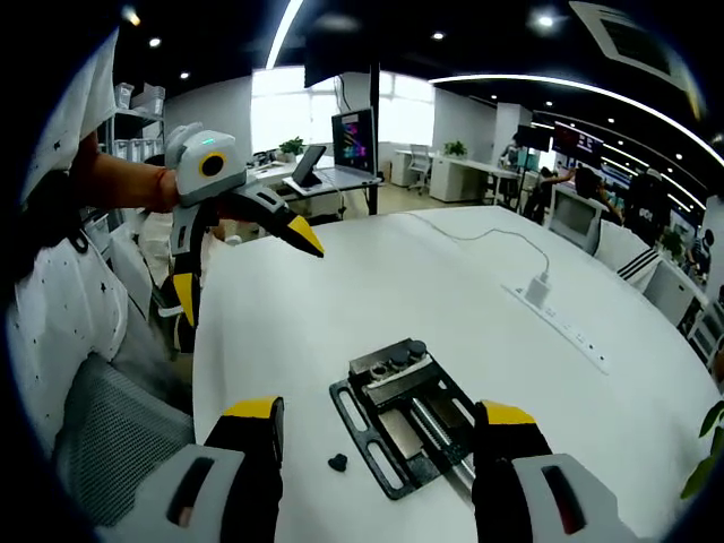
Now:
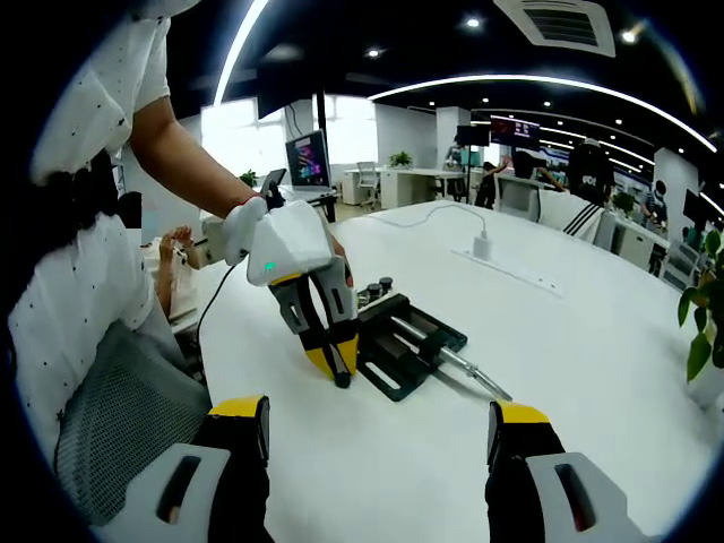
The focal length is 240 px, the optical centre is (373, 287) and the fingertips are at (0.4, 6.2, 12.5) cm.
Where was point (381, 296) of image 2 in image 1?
[407, 368]
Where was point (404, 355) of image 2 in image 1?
[413, 457]
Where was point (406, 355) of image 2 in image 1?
[415, 457]
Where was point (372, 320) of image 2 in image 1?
[387, 403]
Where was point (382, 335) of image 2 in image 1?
[396, 421]
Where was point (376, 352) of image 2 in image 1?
[384, 437]
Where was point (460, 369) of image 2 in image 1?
[470, 478]
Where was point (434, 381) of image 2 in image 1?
[442, 483]
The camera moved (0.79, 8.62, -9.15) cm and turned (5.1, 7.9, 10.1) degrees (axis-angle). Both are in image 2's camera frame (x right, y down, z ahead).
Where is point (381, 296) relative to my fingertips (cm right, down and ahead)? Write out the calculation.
In image 1: (407, 368)
Lens distortion: small
Without the rotation = (407, 368) rotated by (-5.1, -7.9, -10.1) degrees = (390, 387)
Shift in y = 387 - 296 = 91 px
Pixels from centre = 387 - 287 = 100 px
Depth = (focal length * move down - pixels from centre * move ahead) / shift = (240 * 8.62 - 100 * (-9.15)) / 91 = (2068.8 - (-915)) / 91 = 2983.8 / 91 = 32.8 cm
Right of the camera = (x - centre x) * depth / focal length = (381 - 373) * 32.8 / 240 = 1.1 cm
Down from the camera = (y - centre y) * depth / focal length = (296 - 287) * 32.8 / 240 = 1.2 cm
Offset = (right, down, depth) - fingertips = (1.1, 1.2, 32.8) - (0.4, 6.2, 12.5) = (0.7, -5.0, 20.3) cm
Between the fingers? no
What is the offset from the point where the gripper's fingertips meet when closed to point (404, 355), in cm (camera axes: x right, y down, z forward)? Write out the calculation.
In image 1: (413, 457)
Lens distortion: too large to triangulate
Estimated depth ~ 26.3 cm
Right of the camera ~ 3.5 cm
Down from the camera ~ 7.7 cm
Offset = (right, down, depth) - fingertips = (3.5, 7.7, 26.3) - (0.4, 6.2, 12.5) = (3.1, 1.5, 13.8) cm
Between the fingers? no
